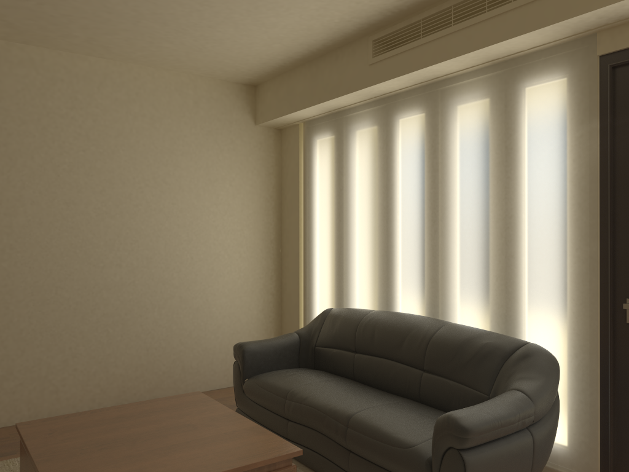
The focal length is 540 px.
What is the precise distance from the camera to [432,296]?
3.96 m

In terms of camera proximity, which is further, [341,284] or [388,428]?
[341,284]

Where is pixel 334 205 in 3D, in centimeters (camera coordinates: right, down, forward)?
(18, -27, 492)

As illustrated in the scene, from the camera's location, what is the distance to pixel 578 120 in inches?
121

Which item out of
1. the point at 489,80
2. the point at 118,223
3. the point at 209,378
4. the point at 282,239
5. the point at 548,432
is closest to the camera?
the point at 548,432

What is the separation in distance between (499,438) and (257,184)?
141 inches

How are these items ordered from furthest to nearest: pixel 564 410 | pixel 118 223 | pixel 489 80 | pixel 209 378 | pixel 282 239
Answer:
pixel 282 239 > pixel 209 378 > pixel 118 223 > pixel 489 80 > pixel 564 410

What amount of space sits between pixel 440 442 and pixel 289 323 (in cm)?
313

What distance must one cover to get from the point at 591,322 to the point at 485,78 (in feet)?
5.48

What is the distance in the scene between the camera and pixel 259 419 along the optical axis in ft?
13.0

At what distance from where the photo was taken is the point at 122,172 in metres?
4.76

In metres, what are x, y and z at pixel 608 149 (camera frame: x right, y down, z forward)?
(1.59, -0.47, 2.95)

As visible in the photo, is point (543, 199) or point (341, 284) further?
point (341, 284)

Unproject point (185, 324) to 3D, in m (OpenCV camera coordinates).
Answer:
(-1.20, 0.83, 5.09)

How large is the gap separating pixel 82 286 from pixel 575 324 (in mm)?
3728

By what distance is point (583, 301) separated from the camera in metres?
3.05

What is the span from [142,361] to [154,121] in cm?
216

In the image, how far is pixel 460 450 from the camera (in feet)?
8.17

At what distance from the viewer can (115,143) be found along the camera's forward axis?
472 cm

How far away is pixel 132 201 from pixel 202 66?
4.45 ft

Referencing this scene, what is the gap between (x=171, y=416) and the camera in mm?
3004

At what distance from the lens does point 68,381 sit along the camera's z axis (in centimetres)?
450

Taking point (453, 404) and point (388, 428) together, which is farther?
point (453, 404)
